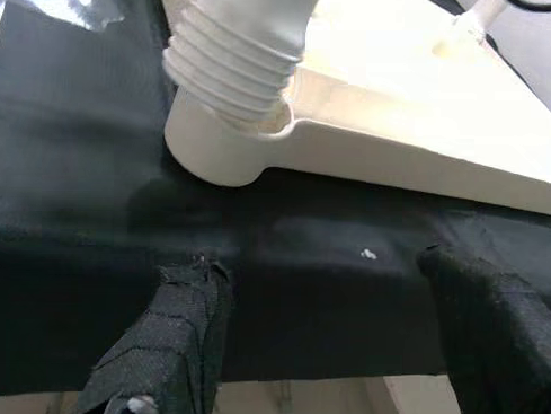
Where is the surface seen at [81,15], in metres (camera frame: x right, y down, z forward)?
(-0.107, -0.106, 0.263)

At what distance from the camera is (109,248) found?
17.7 cm

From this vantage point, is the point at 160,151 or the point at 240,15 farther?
the point at 160,151

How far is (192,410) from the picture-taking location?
7.0 cm

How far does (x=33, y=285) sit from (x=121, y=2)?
0.197 m

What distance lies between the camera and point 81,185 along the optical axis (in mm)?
187

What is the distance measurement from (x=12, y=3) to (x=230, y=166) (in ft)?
0.462

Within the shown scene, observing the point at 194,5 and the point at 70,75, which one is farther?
the point at 70,75

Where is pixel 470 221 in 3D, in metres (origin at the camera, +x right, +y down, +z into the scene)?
(0.139, 0.011, 0.322)

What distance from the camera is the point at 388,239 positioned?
10.29 inches

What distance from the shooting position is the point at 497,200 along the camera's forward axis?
13.79 inches

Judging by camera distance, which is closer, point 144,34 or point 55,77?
point 55,77

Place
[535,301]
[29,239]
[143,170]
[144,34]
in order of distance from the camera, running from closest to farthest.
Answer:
[535,301] → [29,239] → [143,170] → [144,34]

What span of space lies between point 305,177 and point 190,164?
0.242ft

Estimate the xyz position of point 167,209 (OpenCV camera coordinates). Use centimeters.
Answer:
(-4.7, 0.1, 20.0)

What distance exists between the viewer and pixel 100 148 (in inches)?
8.07

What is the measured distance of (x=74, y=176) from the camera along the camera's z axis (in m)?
0.188

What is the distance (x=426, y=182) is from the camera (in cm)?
30.1

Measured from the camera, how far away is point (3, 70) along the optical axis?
0.208m

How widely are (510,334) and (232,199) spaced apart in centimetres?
16.7

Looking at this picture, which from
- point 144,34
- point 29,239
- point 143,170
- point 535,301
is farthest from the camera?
point 144,34

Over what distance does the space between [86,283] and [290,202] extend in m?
0.108

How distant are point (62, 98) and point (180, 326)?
176 millimetres
